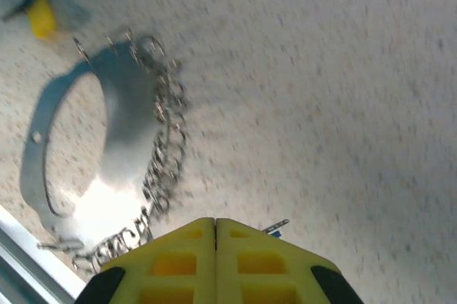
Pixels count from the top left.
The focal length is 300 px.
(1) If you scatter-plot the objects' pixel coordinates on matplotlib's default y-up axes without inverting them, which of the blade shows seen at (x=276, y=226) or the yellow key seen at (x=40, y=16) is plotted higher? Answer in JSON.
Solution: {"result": "the blade shows"}
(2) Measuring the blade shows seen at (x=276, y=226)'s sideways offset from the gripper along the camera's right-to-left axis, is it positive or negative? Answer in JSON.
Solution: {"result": "negative"}
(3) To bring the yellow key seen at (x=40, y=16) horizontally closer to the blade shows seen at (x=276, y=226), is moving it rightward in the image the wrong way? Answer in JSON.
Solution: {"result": "no"}
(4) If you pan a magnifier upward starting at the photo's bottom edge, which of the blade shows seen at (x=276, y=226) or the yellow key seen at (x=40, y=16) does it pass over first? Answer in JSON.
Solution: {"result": "the blade shows"}
